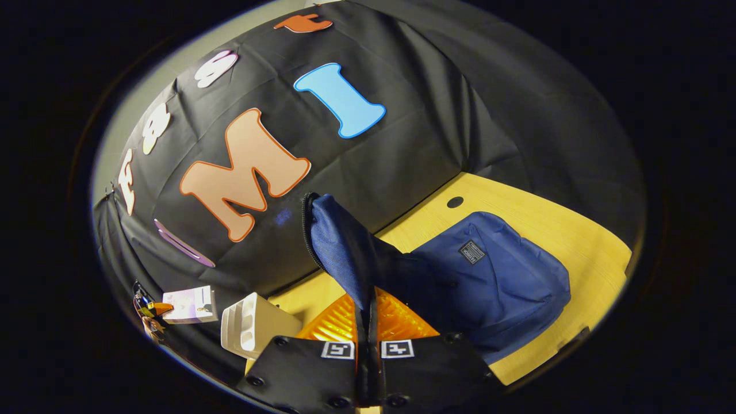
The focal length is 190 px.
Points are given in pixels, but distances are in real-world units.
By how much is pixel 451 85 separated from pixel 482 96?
0.081 meters

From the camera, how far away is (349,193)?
0.362 m

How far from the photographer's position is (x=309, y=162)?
31.7cm

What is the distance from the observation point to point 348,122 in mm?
296

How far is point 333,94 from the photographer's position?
10.48 inches

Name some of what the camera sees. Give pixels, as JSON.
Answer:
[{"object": "blue schoolbag", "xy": [494, 282]}, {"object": "book", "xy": [190, 303]}, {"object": "yellow table", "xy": [575, 241]}, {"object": "bookshelf", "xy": [253, 325]}]

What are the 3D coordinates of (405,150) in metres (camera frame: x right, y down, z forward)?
(0.074, -0.136, 0.340)

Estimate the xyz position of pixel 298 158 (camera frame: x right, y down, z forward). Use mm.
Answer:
(-129, -110, 309)

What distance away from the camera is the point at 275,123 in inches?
10.62

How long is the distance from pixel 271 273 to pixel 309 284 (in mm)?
114

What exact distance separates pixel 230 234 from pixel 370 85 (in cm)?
47.6

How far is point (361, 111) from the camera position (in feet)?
0.953

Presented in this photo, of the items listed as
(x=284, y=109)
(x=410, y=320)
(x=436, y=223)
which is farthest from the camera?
(x=436, y=223)

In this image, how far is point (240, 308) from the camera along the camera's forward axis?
0.306 meters

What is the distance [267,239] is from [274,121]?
0.950 feet

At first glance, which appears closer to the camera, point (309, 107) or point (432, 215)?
point (309, 107)

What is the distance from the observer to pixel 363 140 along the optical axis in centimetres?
31.8

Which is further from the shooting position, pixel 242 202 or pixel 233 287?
pixel 233 287
